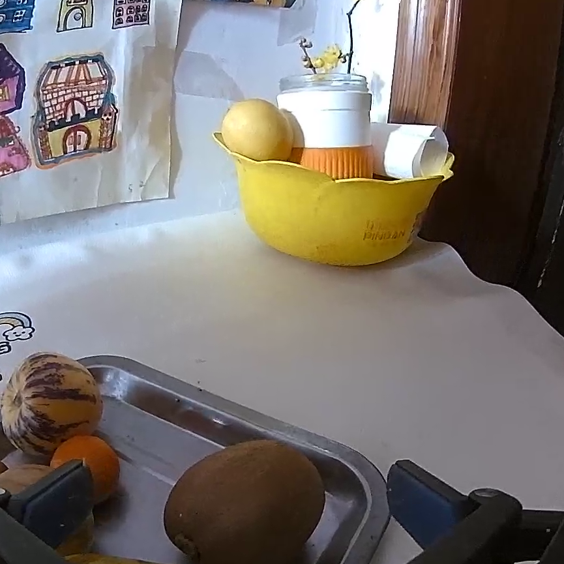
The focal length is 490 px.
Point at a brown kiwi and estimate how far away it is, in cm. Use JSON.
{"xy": [247, 506], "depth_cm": 16.6}
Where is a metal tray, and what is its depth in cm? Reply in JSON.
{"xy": [163, 424], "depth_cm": 25.9}
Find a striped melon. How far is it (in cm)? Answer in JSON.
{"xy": [51, 403], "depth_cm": 21.1}
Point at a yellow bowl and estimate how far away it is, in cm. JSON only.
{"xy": [301, 212], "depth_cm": 36.9}
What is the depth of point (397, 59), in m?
0.42
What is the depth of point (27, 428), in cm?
21.1
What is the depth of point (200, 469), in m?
0.18
